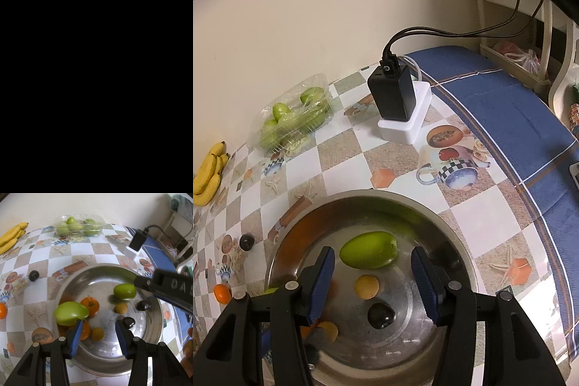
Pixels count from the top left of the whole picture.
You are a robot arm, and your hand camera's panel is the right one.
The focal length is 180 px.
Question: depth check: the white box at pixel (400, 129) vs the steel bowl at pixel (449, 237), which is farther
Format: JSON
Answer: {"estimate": "white box"}

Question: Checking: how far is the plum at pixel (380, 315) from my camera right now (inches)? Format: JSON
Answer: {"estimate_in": 5.8}

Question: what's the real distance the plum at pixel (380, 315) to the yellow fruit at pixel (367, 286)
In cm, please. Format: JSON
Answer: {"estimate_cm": 3.2}

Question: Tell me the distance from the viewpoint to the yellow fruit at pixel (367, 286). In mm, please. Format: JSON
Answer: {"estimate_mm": 163}

